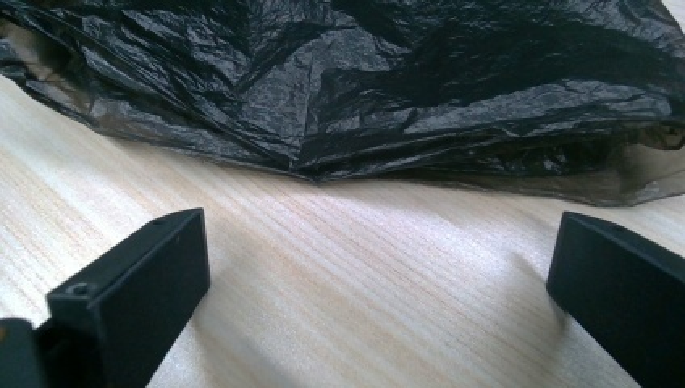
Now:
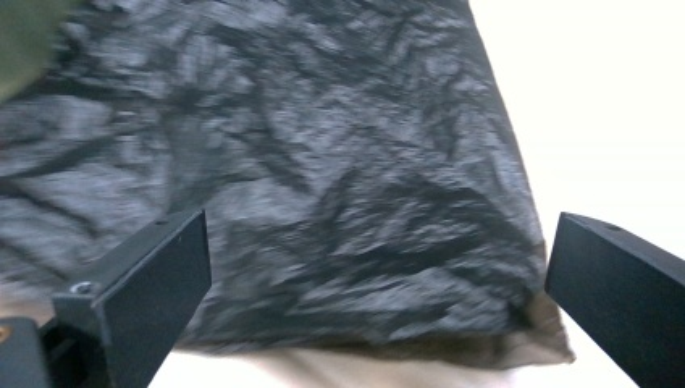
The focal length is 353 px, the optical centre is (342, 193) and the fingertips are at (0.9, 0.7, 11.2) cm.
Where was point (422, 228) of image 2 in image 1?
[541, 57]
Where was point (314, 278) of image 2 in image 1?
[424, 104]
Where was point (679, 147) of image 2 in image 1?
out of view
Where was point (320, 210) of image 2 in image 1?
[419, 58]
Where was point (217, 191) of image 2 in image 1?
[308, 40]
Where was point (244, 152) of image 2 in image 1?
[332, 5]
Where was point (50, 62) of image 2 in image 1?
out of view
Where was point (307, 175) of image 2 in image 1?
[400, 30]
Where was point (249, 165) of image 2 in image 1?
[339, 17]
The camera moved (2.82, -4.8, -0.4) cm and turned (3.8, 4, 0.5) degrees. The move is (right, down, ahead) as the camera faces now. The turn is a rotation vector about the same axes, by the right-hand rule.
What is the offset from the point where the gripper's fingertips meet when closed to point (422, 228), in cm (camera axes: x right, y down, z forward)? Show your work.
Same point in image 1: (541, 57)
Lens distortion: small
With the camera's turn undone = (541, 57) rotated by (-3.8, -4, -0.5) degrees = (505, 86)
Shift in y = 86 − 228 = -142 px
Pixels from centre = 86 − 193 = -107 px
Depth = (focal length × move down − pixels from centre × move ahead) ÷ shift = (353 × (-4.8) − (-107) × (-0.4)) ÷ (-142) = (-1694.4 − 42.8) ÷ (-142) = -1737.2 ÷ (-142) = 12.2 cm
Right of the camera = (x − centre x) × depth ÷ focal length = (422 − 342) × 12.2 ÷ 353 = 2.8 cm
Down from the camera = (y − centre y) × depth ÷ focal length = (228 − 193) × 12.2 ÷ 353 = 1.2 cm
From the fingertips = (right, down, depth) − fingertips = (2.8, 1.2, 12.2) − (0.9, 0.7, 11.2) = (1.9, 0.5, 1.0) cm
Between the fingers? maybe
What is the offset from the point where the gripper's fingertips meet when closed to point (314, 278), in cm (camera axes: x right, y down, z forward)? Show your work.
Same point in image 1: (424, 104)
Lens distortion: small
With the camera's turn undone = (424, 104) rotated by (-3.8, -4, -0.5) degrees = (397, 129)
Shift in y = 129 − 278 = -149 px
Pixels from centre = 129 − 193 = -64 px
Depth = (focal length × move down − pixels from centre × move ahead) ÷ shift = (353 × (-4.8) − (-64) × (-0.4)) ÷ (-149) = (-1694.4 − 25.6) ÷ (-149) = -1720 ÷ (-149) = 11.5 cm
Right of the camera = (x − centre x) × depth ÷ focal length = (314 − 342) × 11.5 ÷ 353 = -0.9 cm
Down from the camera = (y − centre y) × depth ÷ focal length = (278 − 193) × 11.5 ÷ 353 = 2.8 cm
From the fingertips = (right, down, depth) − fingertips = (-0.9, 2.8, 11.5) − (0.9, 0.7, 11.2) = (-1.8, 2.1, 0.3) cm
Between the fingers? no
